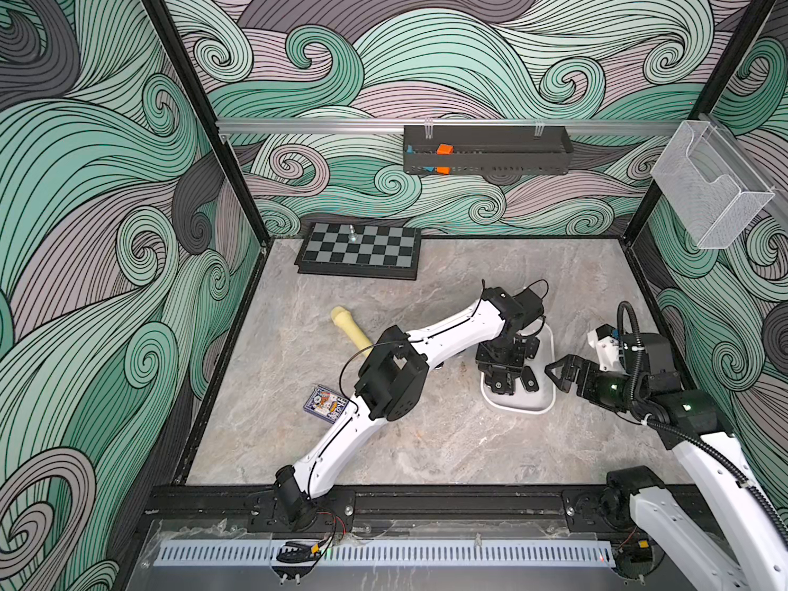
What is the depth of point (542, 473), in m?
0.80
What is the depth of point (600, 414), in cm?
87.5
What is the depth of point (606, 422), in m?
0.87
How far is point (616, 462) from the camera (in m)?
0.81
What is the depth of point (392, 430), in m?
0.85
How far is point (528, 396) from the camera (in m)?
0.91
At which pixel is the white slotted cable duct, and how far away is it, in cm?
(595, 552), 70.9 cm
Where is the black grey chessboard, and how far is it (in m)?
(329, 248), 1.155 m
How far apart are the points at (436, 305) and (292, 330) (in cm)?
38.7
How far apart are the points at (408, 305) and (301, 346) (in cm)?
30.0
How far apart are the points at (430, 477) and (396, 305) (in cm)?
44.2
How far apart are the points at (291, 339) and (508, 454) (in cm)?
60.0
